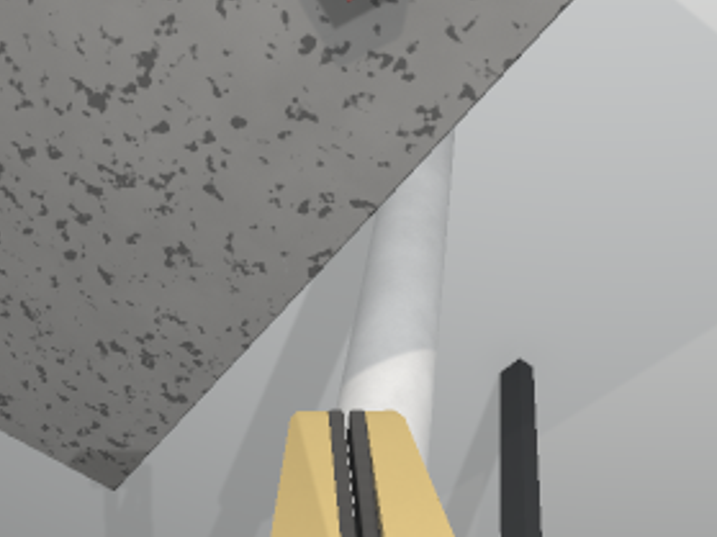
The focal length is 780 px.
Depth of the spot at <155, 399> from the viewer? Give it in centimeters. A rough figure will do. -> Looks like 59 cm.
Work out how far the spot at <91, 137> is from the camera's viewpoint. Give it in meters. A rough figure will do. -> Looks like 0.45 m.
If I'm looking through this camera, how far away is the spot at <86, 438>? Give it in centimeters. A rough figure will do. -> Somewhere near 64 cm.
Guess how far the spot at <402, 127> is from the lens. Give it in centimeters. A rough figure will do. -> Around 42 cm.
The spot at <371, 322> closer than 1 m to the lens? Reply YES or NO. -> YES
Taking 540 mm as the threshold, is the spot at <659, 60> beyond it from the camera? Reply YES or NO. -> YES
